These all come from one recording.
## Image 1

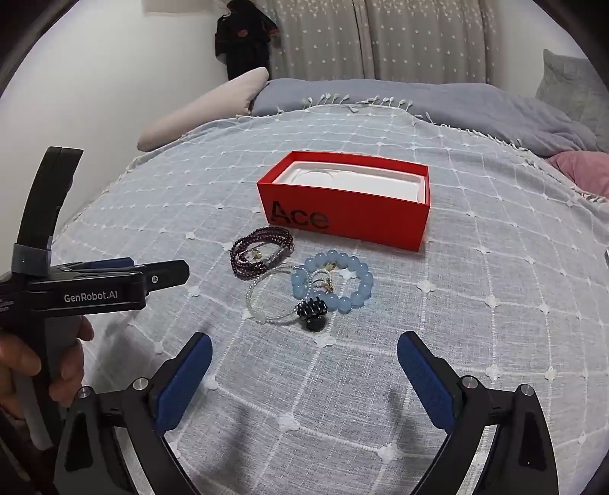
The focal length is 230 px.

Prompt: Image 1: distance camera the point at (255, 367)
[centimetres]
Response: 16.5 centimeters

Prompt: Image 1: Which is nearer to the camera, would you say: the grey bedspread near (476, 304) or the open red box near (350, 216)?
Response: the grey bedspread

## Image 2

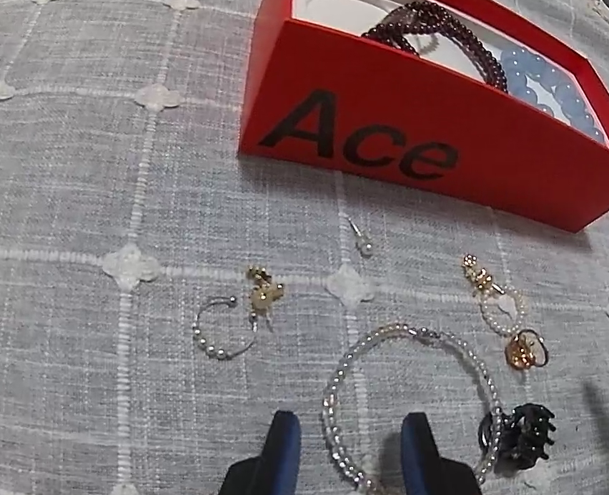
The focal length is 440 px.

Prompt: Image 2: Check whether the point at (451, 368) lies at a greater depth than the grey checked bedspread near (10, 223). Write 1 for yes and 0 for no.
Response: 1

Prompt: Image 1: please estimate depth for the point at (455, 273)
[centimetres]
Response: 19.3 centimeters

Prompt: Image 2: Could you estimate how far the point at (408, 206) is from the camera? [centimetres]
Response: 17.0 centimeters

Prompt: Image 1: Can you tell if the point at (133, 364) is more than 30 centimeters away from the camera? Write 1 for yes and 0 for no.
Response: 0

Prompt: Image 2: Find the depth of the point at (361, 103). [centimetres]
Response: 13.4 centimeters

